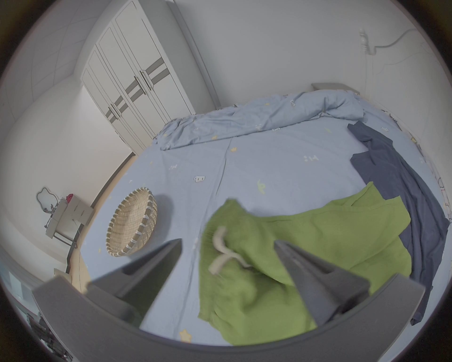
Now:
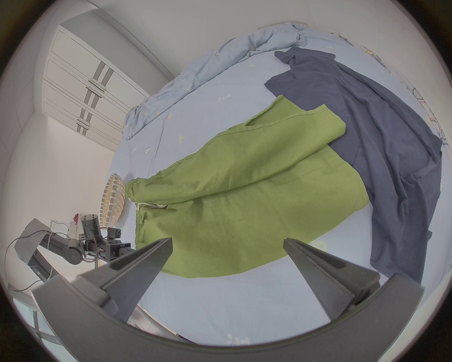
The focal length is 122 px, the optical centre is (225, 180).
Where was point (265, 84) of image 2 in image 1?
[350, 160]
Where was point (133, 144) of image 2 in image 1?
[172, 160]
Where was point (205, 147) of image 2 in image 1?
[311, 217]
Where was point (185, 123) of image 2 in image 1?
[263, 168]
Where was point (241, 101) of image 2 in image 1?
[332, 171]
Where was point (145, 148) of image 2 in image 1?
[196, 174]
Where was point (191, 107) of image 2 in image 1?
[266, 150]
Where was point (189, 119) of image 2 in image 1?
[269, 166]
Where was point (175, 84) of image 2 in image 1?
[241, 116]
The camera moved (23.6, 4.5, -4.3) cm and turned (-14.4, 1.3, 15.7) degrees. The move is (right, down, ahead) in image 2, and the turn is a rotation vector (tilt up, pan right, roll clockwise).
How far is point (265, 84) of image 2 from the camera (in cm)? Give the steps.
In image 1: (350, 160)
Lens distortion: too large to triangulate
Estimated depth ≈ 29.1 cm
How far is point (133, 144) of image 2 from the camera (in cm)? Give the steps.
In image 1: (172, 160)
Lens distortion: too large to triangulate
Estimated depth ≈ 66.5 cm
